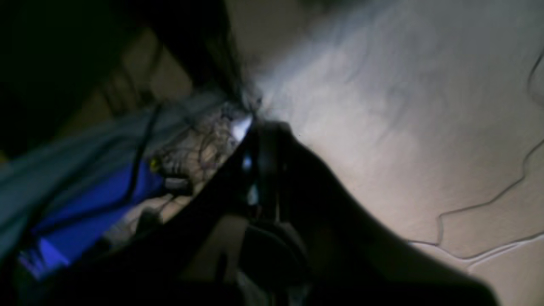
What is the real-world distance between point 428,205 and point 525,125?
92 mm

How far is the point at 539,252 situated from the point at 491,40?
0.624 feet

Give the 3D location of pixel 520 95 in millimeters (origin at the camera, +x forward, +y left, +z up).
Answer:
(166, -180, 42)

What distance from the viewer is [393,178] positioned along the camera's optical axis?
209 mm

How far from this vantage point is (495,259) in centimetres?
21.0

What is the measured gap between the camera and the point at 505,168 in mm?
186

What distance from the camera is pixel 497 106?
17.1 centimetres

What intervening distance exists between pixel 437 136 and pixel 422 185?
0.046 meters

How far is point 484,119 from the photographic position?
176mm

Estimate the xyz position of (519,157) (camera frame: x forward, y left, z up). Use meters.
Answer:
(0.181, -0.196, -0.004)

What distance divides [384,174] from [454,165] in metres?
0.054

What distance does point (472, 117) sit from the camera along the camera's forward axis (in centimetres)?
17.7

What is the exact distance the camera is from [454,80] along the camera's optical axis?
0.171 m

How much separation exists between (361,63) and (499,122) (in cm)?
11.3

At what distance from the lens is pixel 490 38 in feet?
0.516

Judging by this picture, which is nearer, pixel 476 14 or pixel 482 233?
pixel 476 14

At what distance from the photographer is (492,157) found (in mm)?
185

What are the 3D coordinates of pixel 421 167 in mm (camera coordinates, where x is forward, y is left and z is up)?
(200, -129, -12)

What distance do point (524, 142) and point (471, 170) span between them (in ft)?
0.132
